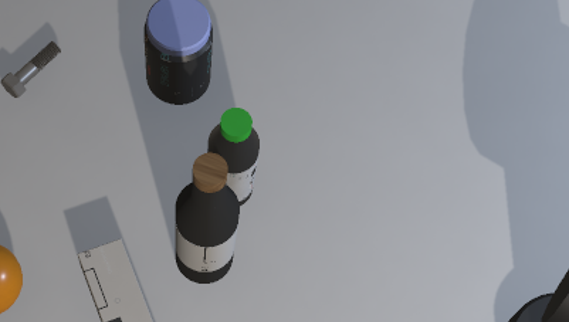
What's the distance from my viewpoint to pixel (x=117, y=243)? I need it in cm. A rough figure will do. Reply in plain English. The depth is 111 cm.
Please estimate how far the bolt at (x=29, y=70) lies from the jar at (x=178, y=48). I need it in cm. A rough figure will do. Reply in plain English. Roughly 19 cm in a straight line.
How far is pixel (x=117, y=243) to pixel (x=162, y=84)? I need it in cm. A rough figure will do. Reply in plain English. Estimated: 18 cm.
